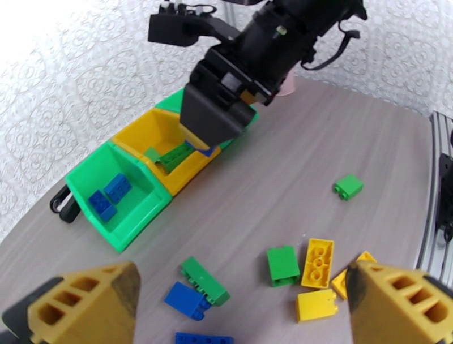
If a hook dragged the yellow brick located at [319, 261] horizontally until it lined up with the picture's centre, would it move left or right?
Answer:
Left.
Seen from the camera, which direction should I sweep my arm to get from the yellow brick located at [319, 261] over to the long green brick located at [205, 280]: left or right?
Answer:
Left.
Someone behind the camera is looking at the lone green brick located at [349, 185]. Which way should they turn their head to see the short green brick located at [281, 264], right or left?
Answer:
Left.
Should the camera swing right or left to bring the lone green brick located at [349, 185] toward the centre of the view?
Answer:
Right.
In a depth map from this camera where larger values mean farther, would the lone green brick located at [349, 185] have a smaller value than the blue brick located at [187, 300]?
Answer:
No.
Using the usual image convention with the origin at the top-left corner, which has a smaller row index: the lone green brick located at [349, 185] or the short green brick located at [281, 264]?
Answer:
The lone green brick.
